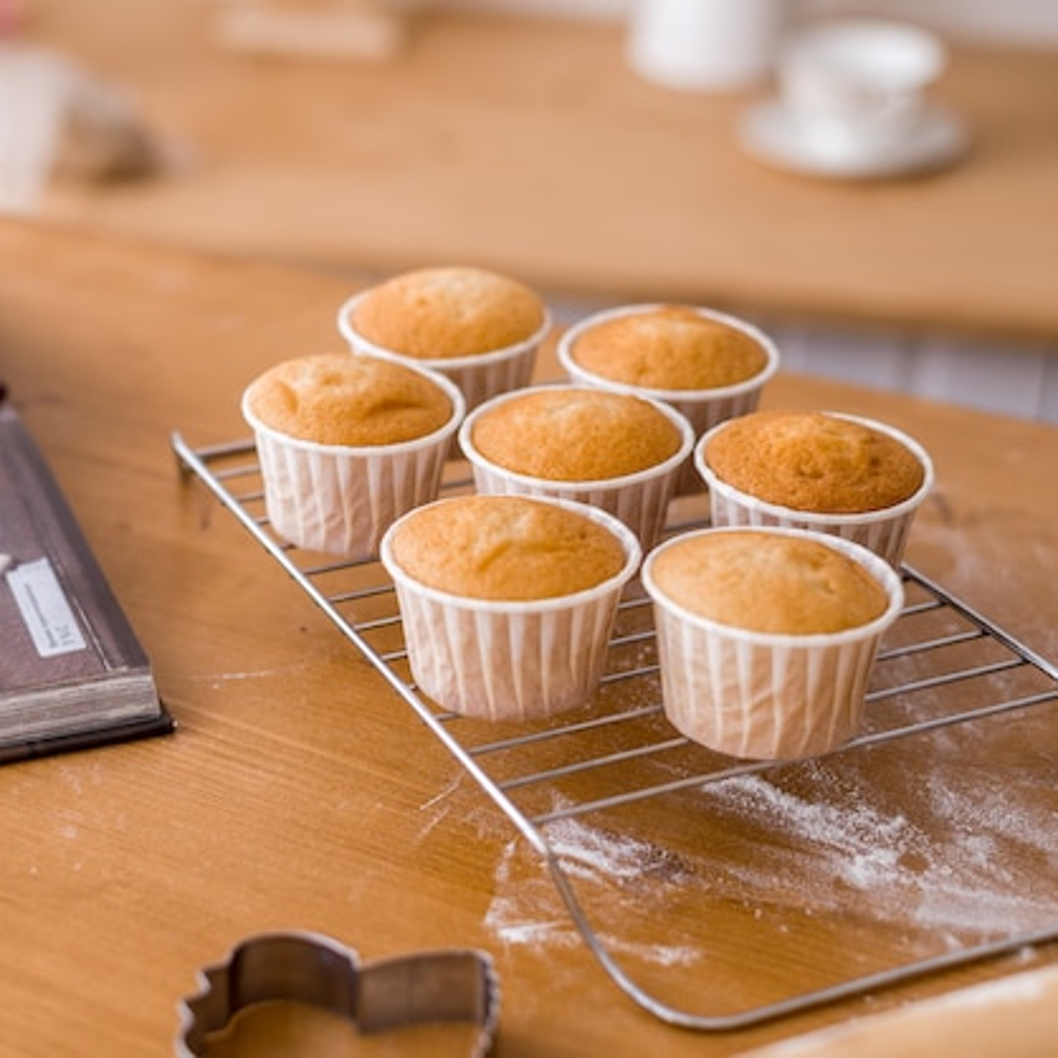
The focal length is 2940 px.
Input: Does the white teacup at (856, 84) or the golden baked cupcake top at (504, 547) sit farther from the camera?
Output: white teacup
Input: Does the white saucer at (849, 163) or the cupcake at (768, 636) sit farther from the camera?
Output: white saucer
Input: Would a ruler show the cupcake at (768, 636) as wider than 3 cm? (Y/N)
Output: Y.
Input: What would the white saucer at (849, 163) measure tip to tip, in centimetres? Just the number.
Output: 12.3
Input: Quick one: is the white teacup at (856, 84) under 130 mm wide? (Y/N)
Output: Y.
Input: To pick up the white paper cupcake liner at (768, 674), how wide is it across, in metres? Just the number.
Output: 0.067
